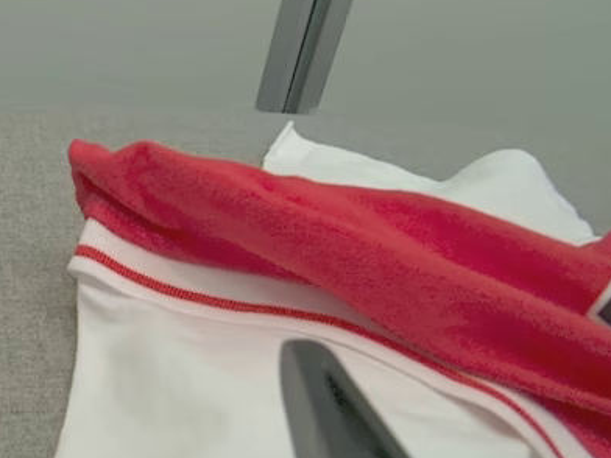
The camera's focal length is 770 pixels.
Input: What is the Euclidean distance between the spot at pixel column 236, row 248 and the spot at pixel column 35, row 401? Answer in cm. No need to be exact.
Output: I'd say 7cm.
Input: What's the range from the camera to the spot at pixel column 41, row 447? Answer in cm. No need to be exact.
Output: Roughly 17cm from the viewpoint.
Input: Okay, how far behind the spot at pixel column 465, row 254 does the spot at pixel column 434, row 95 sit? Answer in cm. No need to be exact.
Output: Around 55cm deeper.
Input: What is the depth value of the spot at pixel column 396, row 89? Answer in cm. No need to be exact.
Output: The depth is 75cm.
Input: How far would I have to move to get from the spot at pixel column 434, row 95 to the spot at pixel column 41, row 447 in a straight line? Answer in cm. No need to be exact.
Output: Around 65cm.
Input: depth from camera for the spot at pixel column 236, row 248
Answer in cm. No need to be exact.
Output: About 21cm.
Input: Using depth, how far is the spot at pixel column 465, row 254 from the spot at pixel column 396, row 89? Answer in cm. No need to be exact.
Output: Looks like 55cm.
